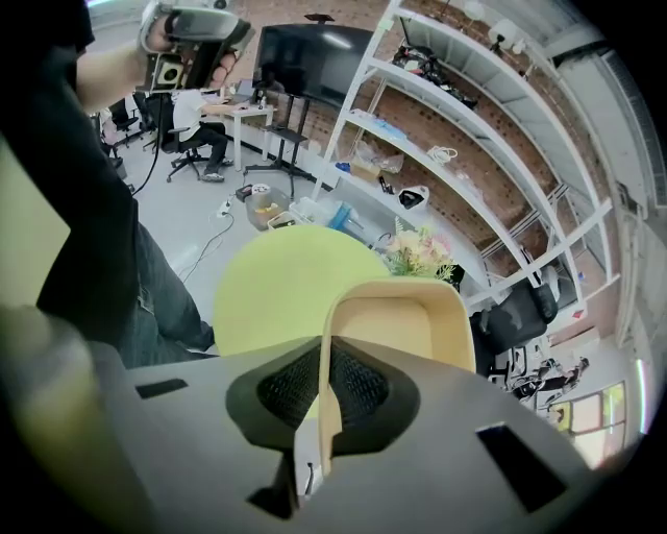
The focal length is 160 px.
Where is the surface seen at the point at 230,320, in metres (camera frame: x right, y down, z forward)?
(-0.253, 0.150, 0.355)

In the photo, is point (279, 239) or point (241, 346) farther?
point (279, 239)

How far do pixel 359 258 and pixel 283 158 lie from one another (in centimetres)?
221.1

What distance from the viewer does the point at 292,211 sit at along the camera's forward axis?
144.6 cm

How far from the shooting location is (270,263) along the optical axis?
0.473m

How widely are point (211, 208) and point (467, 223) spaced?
2828 millimetres

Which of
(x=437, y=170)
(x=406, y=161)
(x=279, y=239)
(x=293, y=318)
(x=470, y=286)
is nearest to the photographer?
(x=293, y=318)

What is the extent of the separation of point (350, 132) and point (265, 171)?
3.950 ft

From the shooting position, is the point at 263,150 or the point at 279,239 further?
the point at 263,150

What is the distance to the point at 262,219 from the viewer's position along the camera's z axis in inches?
52.23

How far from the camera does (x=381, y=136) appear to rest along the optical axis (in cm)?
88.1

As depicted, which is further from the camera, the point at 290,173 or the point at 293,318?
the point at 290,173

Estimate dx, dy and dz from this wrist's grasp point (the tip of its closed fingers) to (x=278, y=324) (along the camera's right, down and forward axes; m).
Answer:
(-0.126, 0.111, 0.284)

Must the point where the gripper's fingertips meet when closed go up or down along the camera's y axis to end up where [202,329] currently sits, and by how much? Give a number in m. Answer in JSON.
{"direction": "down", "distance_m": 0.269}

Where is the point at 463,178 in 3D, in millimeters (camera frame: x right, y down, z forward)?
(1044, -653, 926)

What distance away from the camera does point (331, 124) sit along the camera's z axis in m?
1.506

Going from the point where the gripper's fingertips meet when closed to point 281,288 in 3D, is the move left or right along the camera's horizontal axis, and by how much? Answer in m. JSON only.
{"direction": "left", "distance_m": 0.131}

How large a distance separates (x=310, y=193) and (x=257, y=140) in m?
1.359

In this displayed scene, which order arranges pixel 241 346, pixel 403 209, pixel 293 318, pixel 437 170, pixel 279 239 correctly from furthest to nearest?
pixel 403 209 > pixel 437 170 > pixel 279 239 > pixel 293 318 > pixel 241 346

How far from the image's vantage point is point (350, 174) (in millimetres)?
1216

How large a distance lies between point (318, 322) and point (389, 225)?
165.9cm

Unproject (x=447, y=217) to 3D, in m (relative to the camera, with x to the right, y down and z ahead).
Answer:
(1.394, -0.532, 1.571)

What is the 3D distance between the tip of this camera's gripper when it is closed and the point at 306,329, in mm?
329

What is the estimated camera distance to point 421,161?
0.881 metres

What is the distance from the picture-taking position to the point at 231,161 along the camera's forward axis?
171.8cm

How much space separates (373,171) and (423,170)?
2.536ft

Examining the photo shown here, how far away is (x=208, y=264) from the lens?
108.6 centimetres
